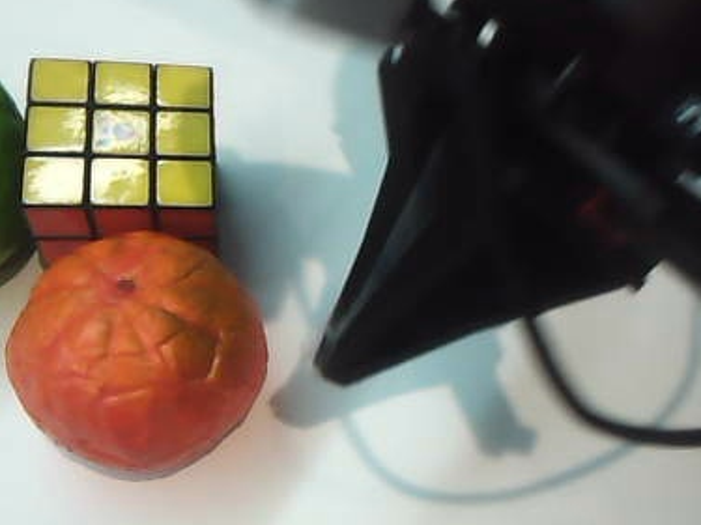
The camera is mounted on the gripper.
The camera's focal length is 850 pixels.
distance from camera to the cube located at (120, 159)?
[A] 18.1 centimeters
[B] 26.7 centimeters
[B]
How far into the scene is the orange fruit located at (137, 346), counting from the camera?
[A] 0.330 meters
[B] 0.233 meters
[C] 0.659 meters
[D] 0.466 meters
[B]
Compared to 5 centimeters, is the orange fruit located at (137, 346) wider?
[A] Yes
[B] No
[A]
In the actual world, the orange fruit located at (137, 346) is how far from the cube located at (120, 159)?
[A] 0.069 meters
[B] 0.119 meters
[A]
